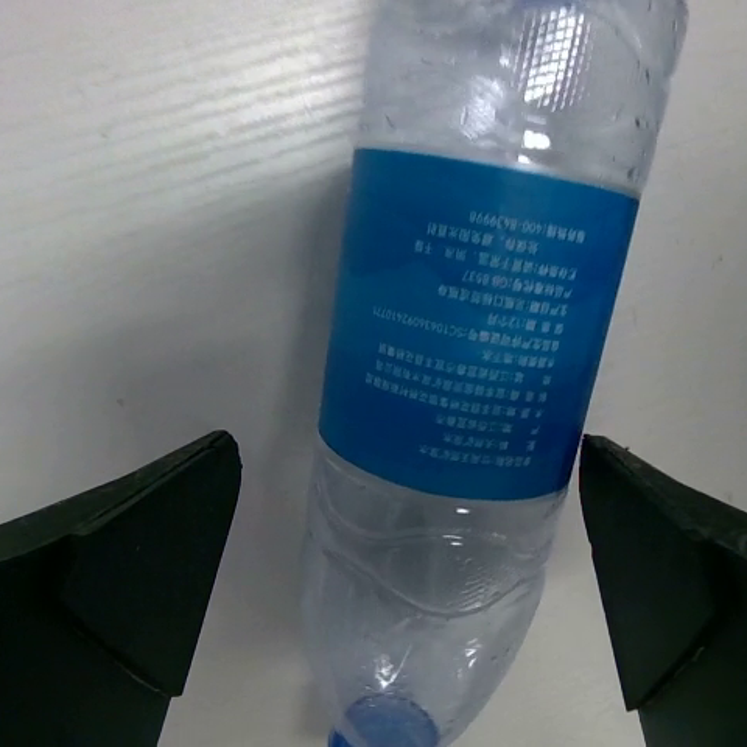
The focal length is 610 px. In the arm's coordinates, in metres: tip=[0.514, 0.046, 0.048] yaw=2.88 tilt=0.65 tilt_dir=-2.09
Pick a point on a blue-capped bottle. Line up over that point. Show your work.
Blue-capped bottle: at (511, 120)
Spot straight below the gripper: (406, 448)
Error right in the picture ≈ 0.016 m
Error up in the picture ≈ 0.072 m
Picture right, in the arm's axes = (cos(yaw), sin(yaw)) = (cos(2.88), sin(2.88)) = (-0.966, 0.259)
Picture up, in the arm's axes = (-sin(yaw), cos(yaw)) = (-0.259, -0.966)
Move = error right × picture right + error up × picture up = 0.016 × (-0.966, 0.259) + 0.072 × (-0.259, -0.966) = (-0.034, -0.065) m
Target = tip + move = (0.514, 0.046) + (-0.034, -0.065) = (0.480, -0.019) m
Distance to move = √((-0.034)² + (-0.065)²) = 0.073 m
Lined up before moving (within 0.02 m)? 0.073 ≥ 0.02, so no
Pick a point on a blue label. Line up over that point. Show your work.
Blue label: at (480, 271)
Spot straight below the gripper: (406, 448)
Error right in the picture ≈ 0.010 m
Error up in the picture ≈ 0.045 m
Picture right, in the arm's axes = (cos(yaw), sin(yaw)) = (cos(2.88), sin(2.88)) = (-0.966, 0.259)
Picture up, in the arm's axes = (-sin(yaw), cos(yaw)) = (-0.259, -0.966)
Move = error right × picture right + error up × picture up = 0.010 × (-0.966, 0.259) + 0.045 × (-0.259, -0.966) = (-0.021, -0.041) m
Target = tip + move = (0.514, 0.046) + (-0.021, -0.041) = (0.493, 0.005) m
Distance to move = √((-0.021)² + (-0.041)²) = 0.046 m
Lined up before moving (within 0.02 m)? 0.046 ≥ 0.02, so no
